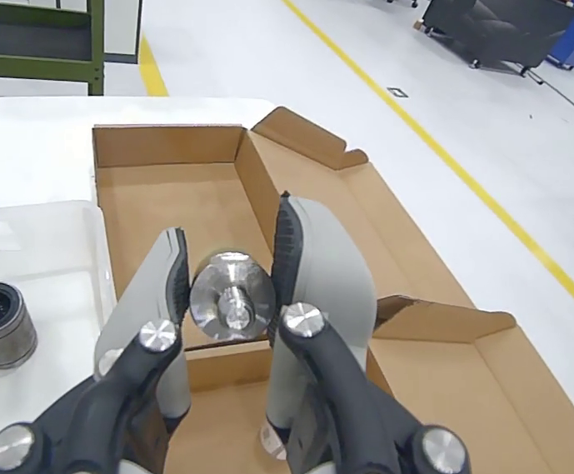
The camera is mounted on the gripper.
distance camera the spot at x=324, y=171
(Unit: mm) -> 668
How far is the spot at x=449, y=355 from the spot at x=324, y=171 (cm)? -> 34
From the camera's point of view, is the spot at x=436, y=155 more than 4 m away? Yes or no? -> no
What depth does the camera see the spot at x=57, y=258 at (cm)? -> 40
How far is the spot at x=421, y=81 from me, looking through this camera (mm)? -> 2897
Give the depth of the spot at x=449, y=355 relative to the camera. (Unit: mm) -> 464
